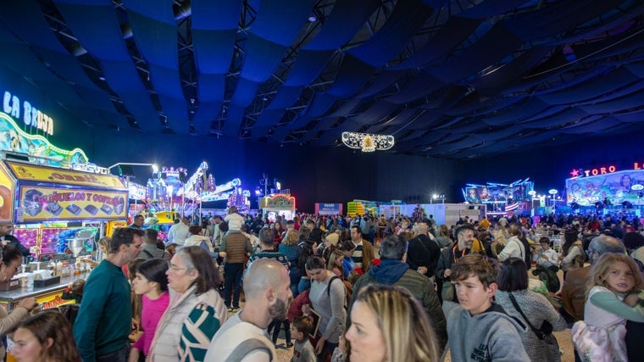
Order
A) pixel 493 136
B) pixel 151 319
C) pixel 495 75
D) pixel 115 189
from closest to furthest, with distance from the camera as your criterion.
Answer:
pixel 151 319 < pixel 115 189 < pixel 495 75 < pixel 493 136

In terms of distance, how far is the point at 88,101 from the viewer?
45.7 feet

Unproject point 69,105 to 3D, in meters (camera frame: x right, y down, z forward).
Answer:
(-10.27, -3.06, 14.56)

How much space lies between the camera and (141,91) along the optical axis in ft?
43.6

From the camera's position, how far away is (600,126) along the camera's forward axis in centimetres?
2136

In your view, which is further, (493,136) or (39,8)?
(493,136)

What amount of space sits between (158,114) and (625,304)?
678 inches

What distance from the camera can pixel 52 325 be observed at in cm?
163

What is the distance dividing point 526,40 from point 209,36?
924 cm

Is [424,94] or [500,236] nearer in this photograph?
[500,236]

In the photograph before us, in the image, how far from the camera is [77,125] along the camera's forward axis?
16594 mm

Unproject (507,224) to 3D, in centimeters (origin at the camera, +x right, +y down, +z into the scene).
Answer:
(637, 149, 1234)

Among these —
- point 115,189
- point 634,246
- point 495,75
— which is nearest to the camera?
point 634,246

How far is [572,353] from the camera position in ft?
13.9

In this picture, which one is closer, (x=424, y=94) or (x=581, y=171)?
(x=424, y=94)

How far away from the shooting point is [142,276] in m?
2.44

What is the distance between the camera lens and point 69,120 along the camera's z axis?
15.5 metres

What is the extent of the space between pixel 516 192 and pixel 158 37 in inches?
1094

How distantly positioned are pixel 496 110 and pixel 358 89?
33.6ft

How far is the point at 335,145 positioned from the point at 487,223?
16.5 m

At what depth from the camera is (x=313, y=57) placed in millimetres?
11297

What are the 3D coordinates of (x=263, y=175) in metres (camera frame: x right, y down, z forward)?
(-3.81, -0.39, 23.56)

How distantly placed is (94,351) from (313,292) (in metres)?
1.59
